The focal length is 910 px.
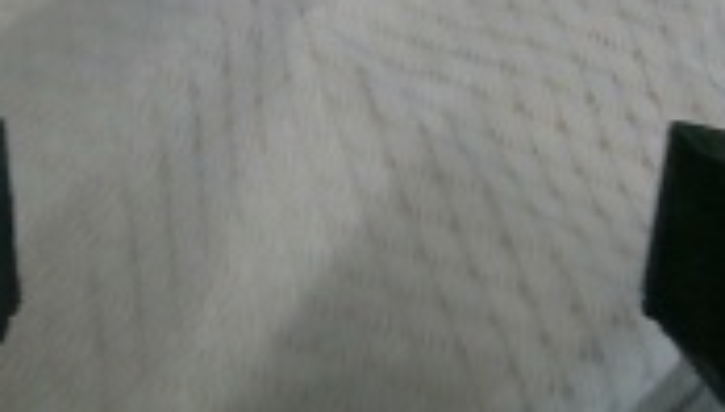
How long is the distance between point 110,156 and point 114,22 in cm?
2.2

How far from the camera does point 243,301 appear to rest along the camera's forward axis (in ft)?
0.405

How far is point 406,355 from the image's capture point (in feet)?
0.412

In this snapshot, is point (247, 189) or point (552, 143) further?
point (552, 143)

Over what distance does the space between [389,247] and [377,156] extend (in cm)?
1.6

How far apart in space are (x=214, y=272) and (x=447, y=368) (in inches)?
1.34

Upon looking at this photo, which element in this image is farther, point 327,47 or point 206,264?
point 327,47

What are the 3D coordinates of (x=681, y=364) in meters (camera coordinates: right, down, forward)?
(0.045, 0.022, 0.139)

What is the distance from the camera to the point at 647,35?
6.42 inches

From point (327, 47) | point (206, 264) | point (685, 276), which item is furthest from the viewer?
point (327, 47)

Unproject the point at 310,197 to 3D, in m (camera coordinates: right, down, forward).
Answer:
(-0.008, -0.001, 0.131)

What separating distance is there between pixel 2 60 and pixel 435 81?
0.068 meters

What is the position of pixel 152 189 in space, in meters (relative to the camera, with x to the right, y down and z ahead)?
(-0.030, -0.002, 0.127)

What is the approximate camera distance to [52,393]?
0.374 feet

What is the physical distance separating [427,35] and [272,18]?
0.026 meters

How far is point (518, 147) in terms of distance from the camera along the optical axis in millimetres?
148

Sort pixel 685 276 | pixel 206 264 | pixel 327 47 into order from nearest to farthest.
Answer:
pixel 685 276, pixel 206 264, pixel 327 47

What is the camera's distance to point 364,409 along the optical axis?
122 millimetres

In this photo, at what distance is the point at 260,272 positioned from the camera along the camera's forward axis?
12.5cm

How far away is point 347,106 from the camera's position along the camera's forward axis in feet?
0.463

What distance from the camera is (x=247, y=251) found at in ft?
0.415

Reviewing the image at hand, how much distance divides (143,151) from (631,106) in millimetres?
82

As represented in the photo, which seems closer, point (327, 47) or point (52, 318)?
point (52, 318)
